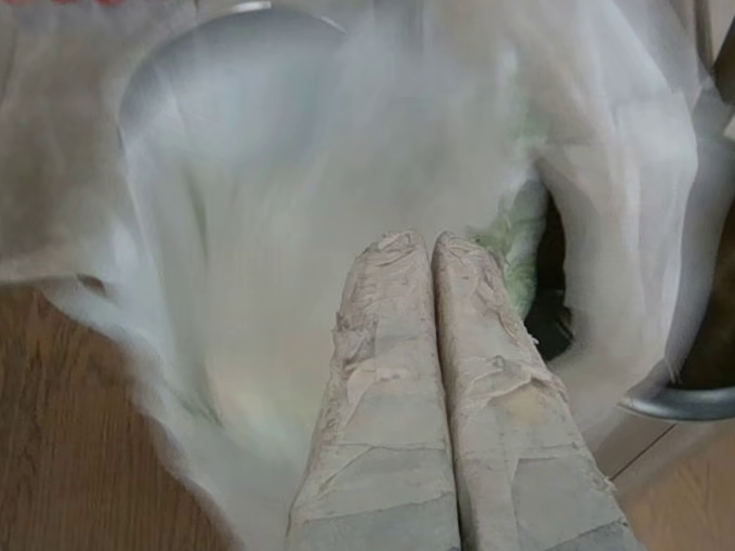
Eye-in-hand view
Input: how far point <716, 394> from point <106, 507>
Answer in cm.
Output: 55.4 cm
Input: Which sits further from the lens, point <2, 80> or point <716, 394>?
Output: point <2, 80>
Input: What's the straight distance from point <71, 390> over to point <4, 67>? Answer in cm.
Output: 46.4 cm
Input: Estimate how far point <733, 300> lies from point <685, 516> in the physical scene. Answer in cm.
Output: 27.4 cm
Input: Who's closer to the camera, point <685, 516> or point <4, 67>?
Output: point <685, 516>
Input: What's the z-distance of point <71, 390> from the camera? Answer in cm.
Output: 72.9 cm
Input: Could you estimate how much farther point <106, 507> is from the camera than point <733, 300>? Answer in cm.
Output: 19.2 cm
